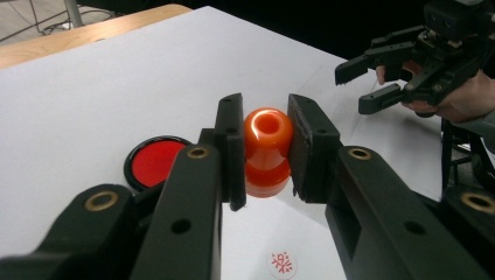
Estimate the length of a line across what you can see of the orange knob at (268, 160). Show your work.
Actual size ≈ 3.7 cm
Edge pixels: (268, 107), (268, 196)
Apparent size = 196 - 107 = 89 px
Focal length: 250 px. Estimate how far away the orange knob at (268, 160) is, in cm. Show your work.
Depth = focal length × actual size / apparent size = 250 × 3.7 / 89 = 10.4 cm
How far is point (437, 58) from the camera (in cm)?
25.4
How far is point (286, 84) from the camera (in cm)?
37.9
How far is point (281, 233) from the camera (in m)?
0.21
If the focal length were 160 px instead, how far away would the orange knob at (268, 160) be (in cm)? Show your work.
Depth = focal length × actual size / apparent size = 160 × 3.7 / 89 = 6.7 cm
